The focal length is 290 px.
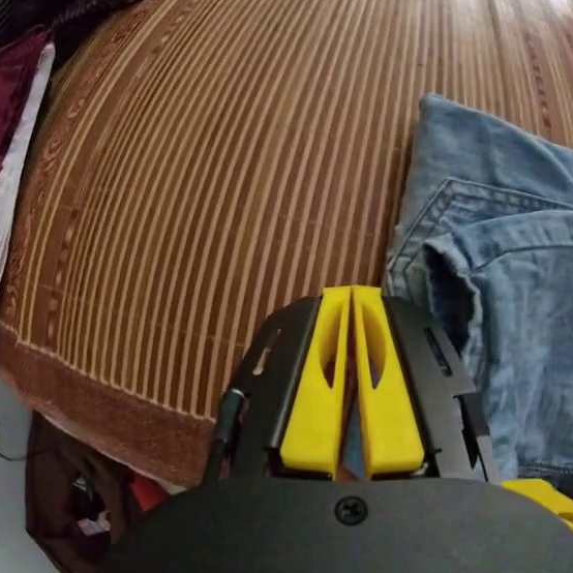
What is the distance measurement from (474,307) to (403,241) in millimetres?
67

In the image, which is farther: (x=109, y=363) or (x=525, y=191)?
(x=109, y=363)

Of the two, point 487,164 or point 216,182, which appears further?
point 216,182

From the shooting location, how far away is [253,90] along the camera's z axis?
0.247m

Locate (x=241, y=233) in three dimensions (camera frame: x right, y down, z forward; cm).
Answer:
(-3.6, -4.1, 22.9)

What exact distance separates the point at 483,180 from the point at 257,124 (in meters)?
0.196

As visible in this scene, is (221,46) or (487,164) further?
(221,46)

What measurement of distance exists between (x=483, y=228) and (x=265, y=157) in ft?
0.596

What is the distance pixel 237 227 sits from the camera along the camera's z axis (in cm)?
23.0

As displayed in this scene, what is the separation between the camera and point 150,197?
24.7 centimetres

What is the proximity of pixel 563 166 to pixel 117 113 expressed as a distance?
0.441 meters

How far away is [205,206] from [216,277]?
2.40 inches

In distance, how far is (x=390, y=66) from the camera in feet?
0.775

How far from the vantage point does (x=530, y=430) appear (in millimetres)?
157

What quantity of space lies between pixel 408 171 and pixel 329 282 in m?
0.118

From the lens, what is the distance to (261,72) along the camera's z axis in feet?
0.818

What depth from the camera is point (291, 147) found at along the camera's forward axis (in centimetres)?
23.4

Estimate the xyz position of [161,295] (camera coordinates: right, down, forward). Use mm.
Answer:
(-103, 7, 233)

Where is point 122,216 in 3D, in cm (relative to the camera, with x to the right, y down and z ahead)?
(-15.2, -6.2, 24.7)

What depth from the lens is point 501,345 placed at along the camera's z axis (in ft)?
0.526

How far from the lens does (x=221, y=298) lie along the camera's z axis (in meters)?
0.224
